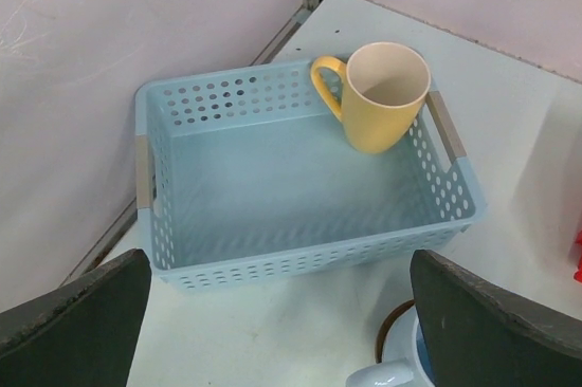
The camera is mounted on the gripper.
- How far must you still advance to be level with the yellow mug, in millimetres?
= 327
- Measure the gap from the fingertips to the light blue basket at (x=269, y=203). Report lengths in millimetres.
= 336
- Camera view: the yellow mug left or right of the gripper?
= right
